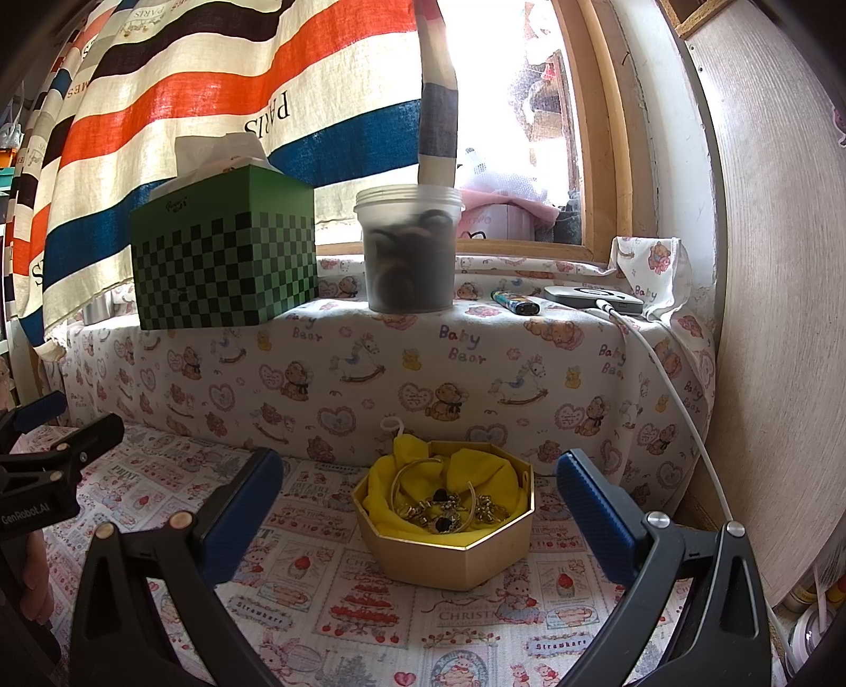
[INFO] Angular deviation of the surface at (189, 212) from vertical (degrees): 3
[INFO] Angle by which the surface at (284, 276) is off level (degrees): 90
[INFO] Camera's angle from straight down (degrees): 76
